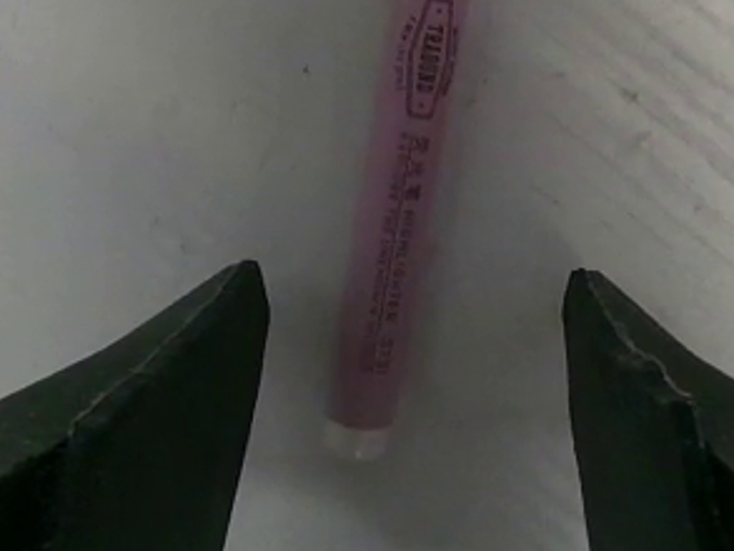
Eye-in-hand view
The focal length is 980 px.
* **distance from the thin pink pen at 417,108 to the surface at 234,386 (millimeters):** 45
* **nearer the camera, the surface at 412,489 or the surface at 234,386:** surface at 234,386
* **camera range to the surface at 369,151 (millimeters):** 146
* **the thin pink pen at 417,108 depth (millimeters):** 138
